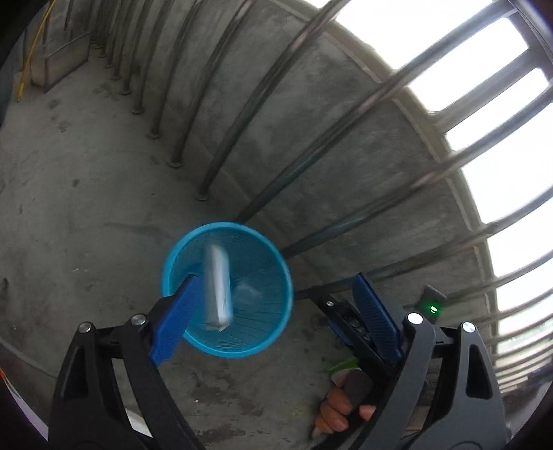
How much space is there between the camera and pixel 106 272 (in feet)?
1.312

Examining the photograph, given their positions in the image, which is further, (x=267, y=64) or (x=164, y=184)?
(x=164, y=184)

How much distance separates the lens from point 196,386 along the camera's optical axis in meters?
0.401

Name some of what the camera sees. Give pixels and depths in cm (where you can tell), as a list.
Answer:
- concrete floor (86,207)
- clear plastic cup (247,290)
- blue mesh bin (272,332)
- blurred medicine box (217,283): 39.2 cm

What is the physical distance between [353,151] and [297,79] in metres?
0.211

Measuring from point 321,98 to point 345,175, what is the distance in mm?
197

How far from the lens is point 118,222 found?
46.4 centimetres

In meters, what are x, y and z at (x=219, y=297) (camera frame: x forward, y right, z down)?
(0.380, -0.110, 0.148)

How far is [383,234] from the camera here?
528 mm

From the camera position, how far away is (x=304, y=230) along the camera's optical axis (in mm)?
678

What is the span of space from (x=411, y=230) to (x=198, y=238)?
50.8 centimetres

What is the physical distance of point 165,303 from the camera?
0.081 m

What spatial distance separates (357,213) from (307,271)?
429mm

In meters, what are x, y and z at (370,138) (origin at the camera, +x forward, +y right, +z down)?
(0.412, 0.207, -0.181)

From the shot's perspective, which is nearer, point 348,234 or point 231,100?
point 231,100

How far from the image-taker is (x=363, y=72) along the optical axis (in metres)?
0.321

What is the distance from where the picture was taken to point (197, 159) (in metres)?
0.677

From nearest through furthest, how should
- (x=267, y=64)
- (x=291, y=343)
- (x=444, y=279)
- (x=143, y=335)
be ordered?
1. (x=143, y=335)
2. (x=267, y=64)
3. (x=444, y=279)
4. (x=291, y=343)
